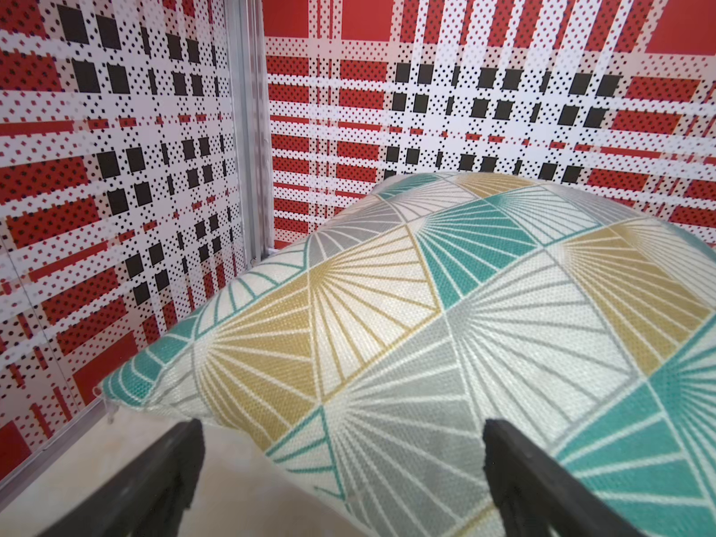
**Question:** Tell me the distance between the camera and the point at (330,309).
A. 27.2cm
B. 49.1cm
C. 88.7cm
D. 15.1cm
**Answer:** D

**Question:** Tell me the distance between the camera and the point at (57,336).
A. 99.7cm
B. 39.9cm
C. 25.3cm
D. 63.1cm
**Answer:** C

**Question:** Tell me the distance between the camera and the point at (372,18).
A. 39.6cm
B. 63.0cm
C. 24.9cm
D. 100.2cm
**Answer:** A

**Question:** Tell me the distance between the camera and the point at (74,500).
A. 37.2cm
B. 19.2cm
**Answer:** B

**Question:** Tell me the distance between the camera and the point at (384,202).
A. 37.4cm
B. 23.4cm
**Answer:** B

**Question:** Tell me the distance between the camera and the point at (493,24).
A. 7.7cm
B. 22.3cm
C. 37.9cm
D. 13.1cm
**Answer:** C

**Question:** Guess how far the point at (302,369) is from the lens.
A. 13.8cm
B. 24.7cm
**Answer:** A

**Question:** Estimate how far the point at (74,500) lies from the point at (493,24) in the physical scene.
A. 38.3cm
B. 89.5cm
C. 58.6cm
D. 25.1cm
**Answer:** C

